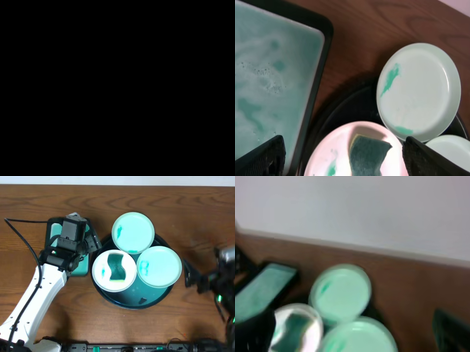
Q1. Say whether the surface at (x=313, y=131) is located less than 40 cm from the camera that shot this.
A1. yes

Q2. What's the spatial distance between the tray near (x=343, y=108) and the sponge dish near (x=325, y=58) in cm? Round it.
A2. approx 9 cm

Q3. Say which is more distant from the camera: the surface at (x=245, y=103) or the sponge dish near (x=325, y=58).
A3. The sponge dish near (x=325, y=58) is the farther one.

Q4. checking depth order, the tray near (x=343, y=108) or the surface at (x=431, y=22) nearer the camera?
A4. The tray near (x=343, y=108), it seems.

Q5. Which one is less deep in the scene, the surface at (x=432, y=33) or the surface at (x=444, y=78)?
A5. Looks like the surface at (x=444, y=78).

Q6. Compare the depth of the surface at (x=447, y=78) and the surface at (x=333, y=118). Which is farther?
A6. Looks like the surface at (x=447, y=78).

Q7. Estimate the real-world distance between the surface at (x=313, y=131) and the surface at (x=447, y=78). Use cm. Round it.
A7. Around 28 cm, point to point.

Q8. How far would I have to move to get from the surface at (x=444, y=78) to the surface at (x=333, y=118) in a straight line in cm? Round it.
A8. approx 24 cm

